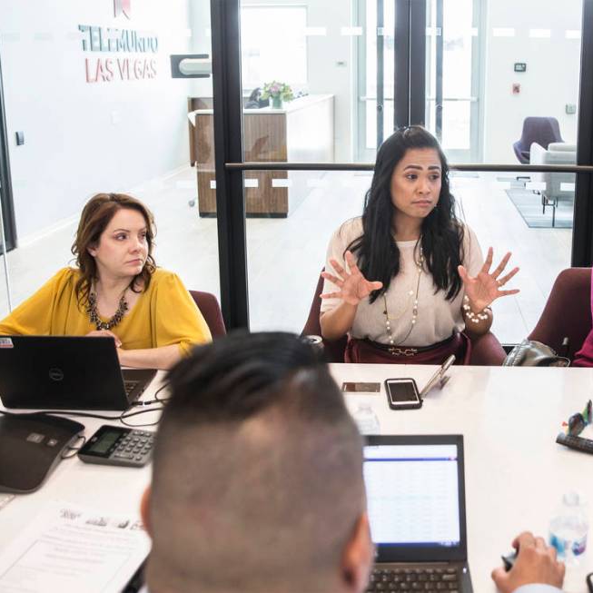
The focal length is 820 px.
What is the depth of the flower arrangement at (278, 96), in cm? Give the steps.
Edges: (259, 94), (293, 94)
True size parallel to the image plane ~ 16.3 cm
Apparent size = 293 - 259 = 34 px
Depth = focal length * true size / apparent size = 820 * 16.3 / 34 = 393.1 cm
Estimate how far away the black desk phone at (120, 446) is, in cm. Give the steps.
Edges: (79, 449), (151, 456)
True size parallel to the image plane ~ 16.2 cm
Apparent size = sqrt((151 - 79)**2 + (456 - 449)**2) = 72 px
Depth = focal length * true size / apparent size = 820 * 16.2 / 72 = 184.5 cm
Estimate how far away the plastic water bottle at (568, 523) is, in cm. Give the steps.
Edges: (572, 491), (567, 564)
True size parallel to the image plane ~ 12.9 cm
Apparent size = sqrt((572 - 567)**2 + (564 - 491)**2) = 73 px
Depth = focal length * true size / apparent size = 820 * 12.9 / 73 = 144.9 cm
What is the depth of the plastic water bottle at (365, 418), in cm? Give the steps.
Edges: (359, 401), (373, 434)
True size parallel to the image plane ~ 8.4 cm
Apparent size = sqrt((373 - 359)**2 + (434 - 401)**2) = 36 px
Depth = focal length * true size / apparent size = 820 * 8.4 / 36 = 191.3 cm
